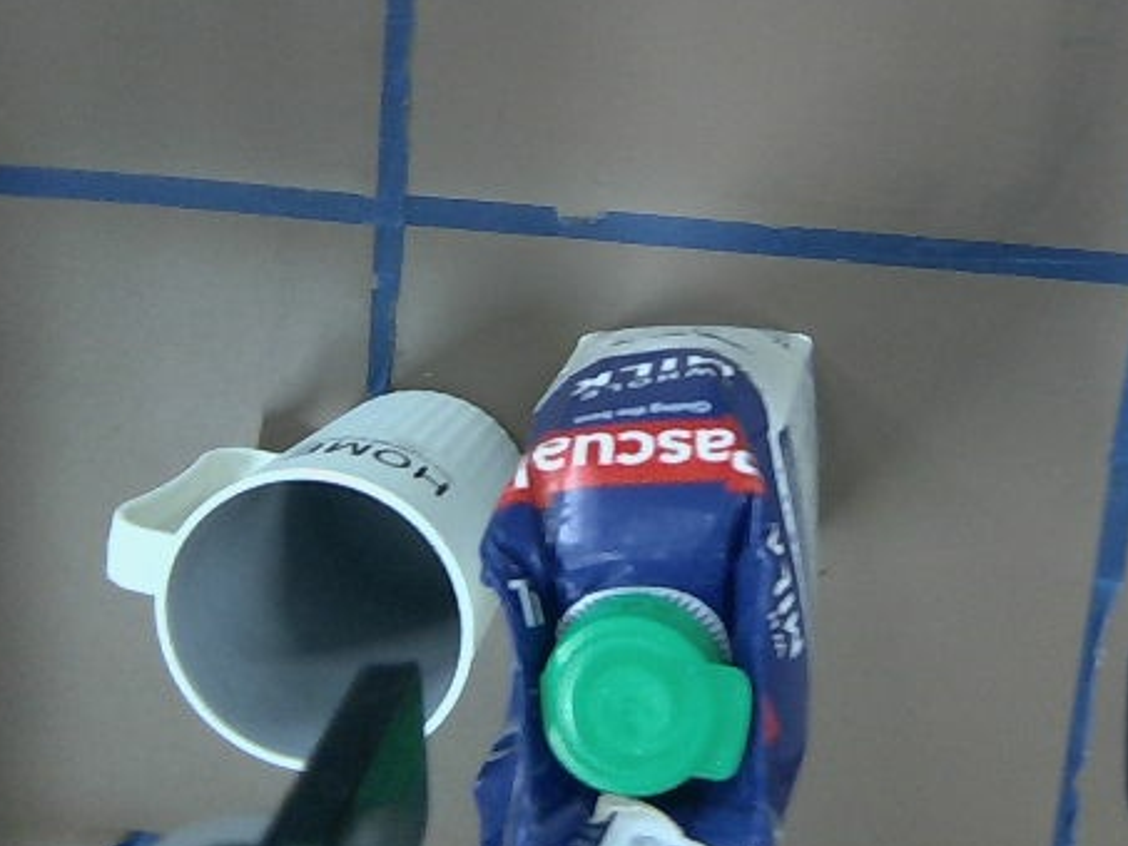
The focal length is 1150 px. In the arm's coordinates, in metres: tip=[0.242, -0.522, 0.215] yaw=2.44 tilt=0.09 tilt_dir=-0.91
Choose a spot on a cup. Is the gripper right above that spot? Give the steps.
Cup: pixel (319, 561)
Spot straight below the gripper: (773, 590)
Gap right in the picture ≈ -0.151 m
Gap up in the picture ≈ -0.053 m (measured parallel to the ground, though from here the point appears above the landing spot)
Picture right, in the arm's axes = (cos(yaw), sin(yaw)) = (cos(2.44), sin(2.44)) = (-0.764, 0.645)
Picture up, in the arm's axes = (-sin(yaw), cos(yaw)) = (-0.645, -0.764)
Move = gap right * picture right + gap up * picture up = -0.151 * (-0.764, 0.645) + (-0.053) * (-0.645, -0.764) = (0.150, -0.057) m
New position = tip + move = (0.242, -0.522) + (0.150, -0.057) = (0.392, -0.579) m
Distance to move = sqrt(0.150^2 + (-0.057)^2) = 0.160 m
Lined up (within 0.02 m)? 0.160 >= 0.02, so no
